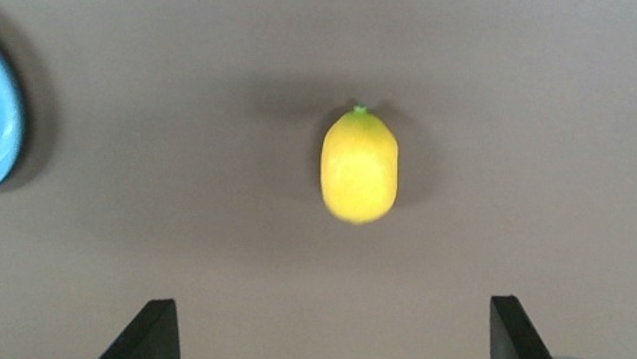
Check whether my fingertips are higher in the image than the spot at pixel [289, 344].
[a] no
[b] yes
[b] yes
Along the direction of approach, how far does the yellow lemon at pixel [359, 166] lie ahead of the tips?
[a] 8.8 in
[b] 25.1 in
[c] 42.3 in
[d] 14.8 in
[a] 8.8 in
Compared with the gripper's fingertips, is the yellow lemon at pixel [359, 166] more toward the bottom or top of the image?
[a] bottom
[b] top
[b] top
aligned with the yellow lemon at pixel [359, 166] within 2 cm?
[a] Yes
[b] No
[a] Yes
